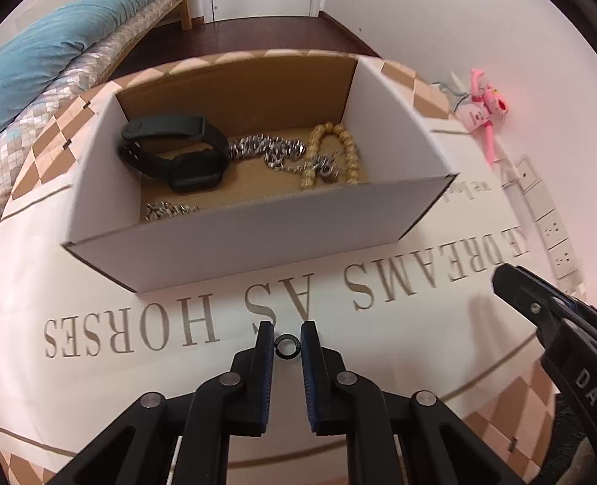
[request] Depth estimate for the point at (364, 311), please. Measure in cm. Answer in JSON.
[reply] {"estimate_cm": 14.6}
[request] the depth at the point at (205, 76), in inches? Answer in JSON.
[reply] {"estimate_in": 5.4}
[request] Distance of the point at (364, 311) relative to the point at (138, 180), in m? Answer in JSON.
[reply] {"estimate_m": 0.176}
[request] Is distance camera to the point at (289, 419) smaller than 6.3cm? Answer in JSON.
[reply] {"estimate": false}
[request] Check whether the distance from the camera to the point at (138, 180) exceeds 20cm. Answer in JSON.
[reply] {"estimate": false}
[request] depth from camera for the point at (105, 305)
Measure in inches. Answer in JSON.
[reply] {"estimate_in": 5.1}
